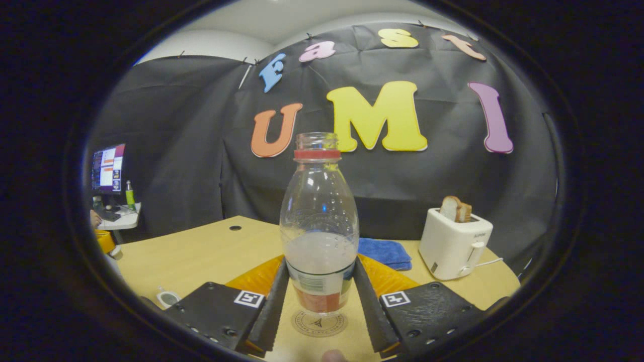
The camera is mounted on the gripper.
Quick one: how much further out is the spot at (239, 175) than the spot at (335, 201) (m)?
0.756 m.
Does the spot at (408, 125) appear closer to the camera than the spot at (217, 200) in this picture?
Yes.
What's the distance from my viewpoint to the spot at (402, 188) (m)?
0.458 m.
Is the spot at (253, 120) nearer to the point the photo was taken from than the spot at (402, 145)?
No.
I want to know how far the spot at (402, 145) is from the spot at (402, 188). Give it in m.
0.153 m.
